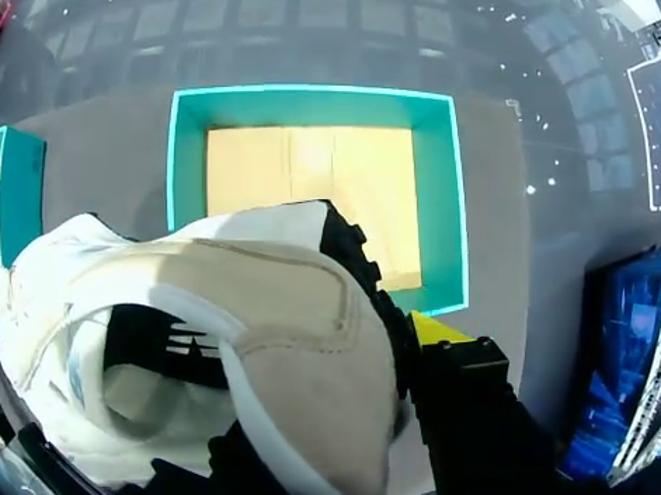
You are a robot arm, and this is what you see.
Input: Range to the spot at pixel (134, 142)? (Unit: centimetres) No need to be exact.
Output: about 42 cm
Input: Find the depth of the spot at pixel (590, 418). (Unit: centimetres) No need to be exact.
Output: about 119 cm
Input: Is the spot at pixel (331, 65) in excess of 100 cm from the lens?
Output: no
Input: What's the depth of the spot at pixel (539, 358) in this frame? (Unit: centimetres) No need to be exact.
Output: about 120 cm
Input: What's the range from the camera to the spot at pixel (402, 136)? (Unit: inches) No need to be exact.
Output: about 19 in
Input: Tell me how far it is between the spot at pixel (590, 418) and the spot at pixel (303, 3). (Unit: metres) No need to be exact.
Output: about 2.58 m
